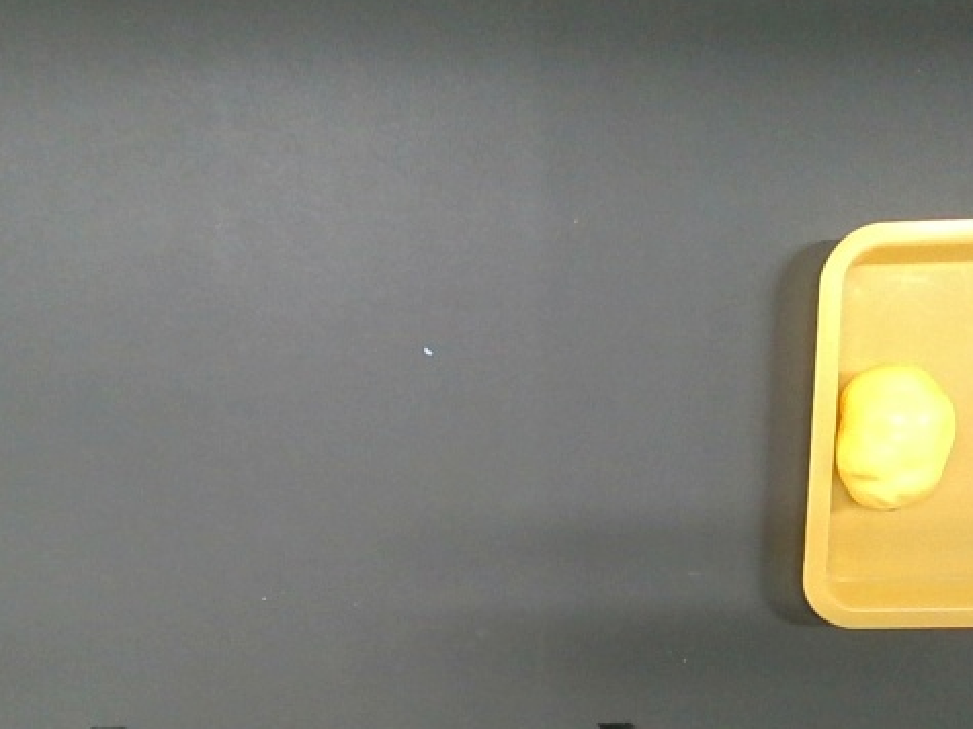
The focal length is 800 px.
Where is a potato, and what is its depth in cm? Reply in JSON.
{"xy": [892, 439], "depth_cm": 48.1}
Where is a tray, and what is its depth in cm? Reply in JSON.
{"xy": [951, 570], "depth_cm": 54.4}
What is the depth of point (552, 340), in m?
0.54
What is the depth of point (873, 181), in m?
0.50
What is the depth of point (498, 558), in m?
0.56
